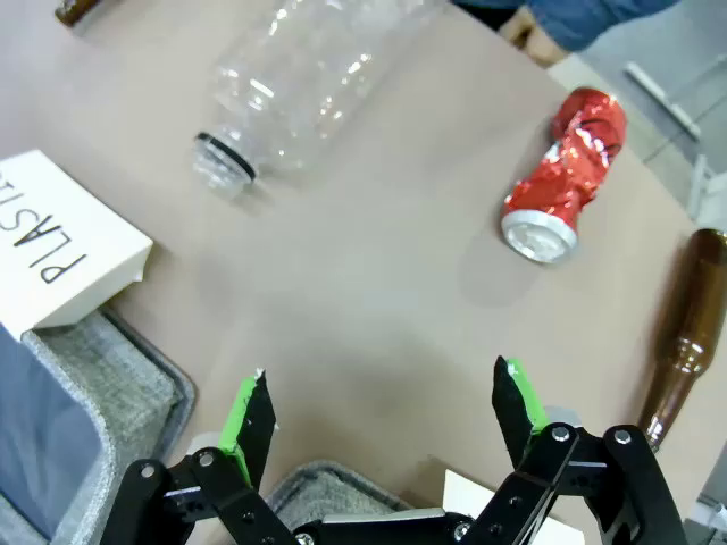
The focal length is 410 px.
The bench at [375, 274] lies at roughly 257 millimetres from the camera.
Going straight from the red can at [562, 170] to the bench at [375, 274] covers 138 millimetres.
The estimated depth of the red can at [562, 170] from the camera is 237 millimetres.
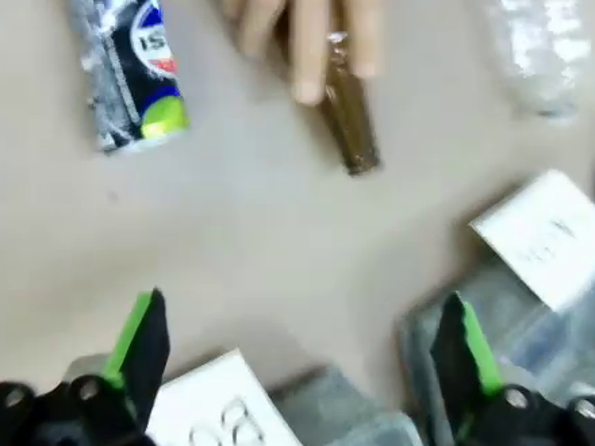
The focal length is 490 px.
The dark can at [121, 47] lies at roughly 229 millimetres from the camera.
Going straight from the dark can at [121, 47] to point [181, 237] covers 128 millimetres.
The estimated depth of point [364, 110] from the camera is 314 millimetres.
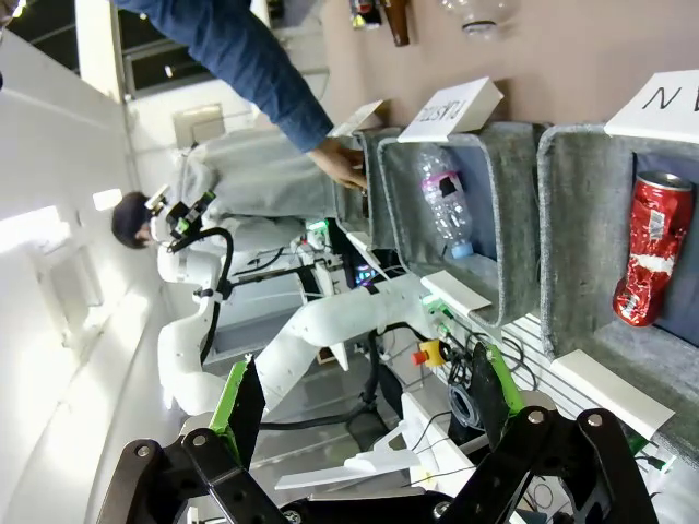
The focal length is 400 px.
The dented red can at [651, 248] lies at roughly 256 millimetres from the camera.
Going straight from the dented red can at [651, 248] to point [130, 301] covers 4214 millimetres.
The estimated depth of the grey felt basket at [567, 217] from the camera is 317 millimetres.
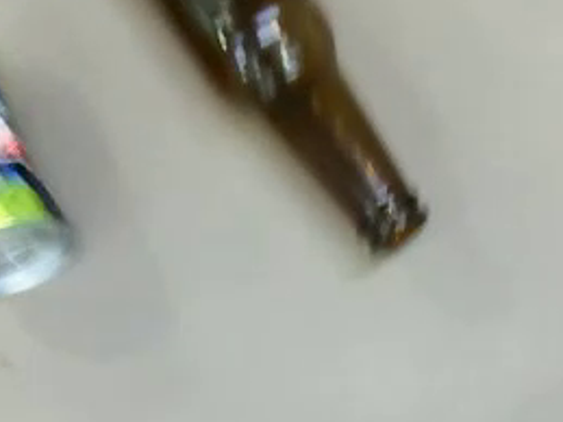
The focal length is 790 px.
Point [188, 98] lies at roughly 341 millimetres from the camera.
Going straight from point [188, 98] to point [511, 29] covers 149 millimetres.
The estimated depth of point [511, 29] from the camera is 344 millimetres.
